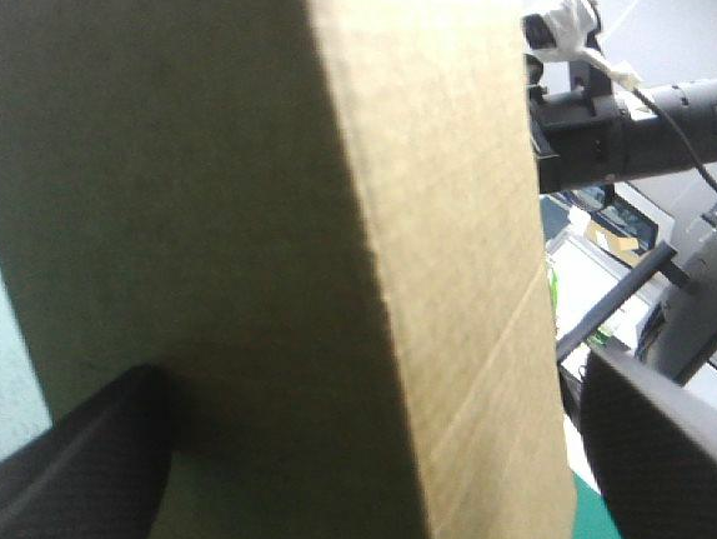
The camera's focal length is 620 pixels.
[request] If you stretched a string from pixel 320,438 straight to pixel 89,114, how long would it be?
a. 4cm
b. 10cm
c. 7cm
d. 15cm
[reply] c
[request] So how far away from us is pixel 364,483 in this picture?
a. 15cm
b. 10cm
[reply] b
[request] What's the z-distance of pixel 320,438 from the camera?
a. 6cm
b. 10cm
[reply] b
[request] Please report the distance between the lens and pixel 8,399.
a. 194cm
b. 92cm
c. 44cm
[reply] c
[request] What's the distance from my viewpoint to pixel 211,224?
a. 21cm
b. 10cm
[reply] b
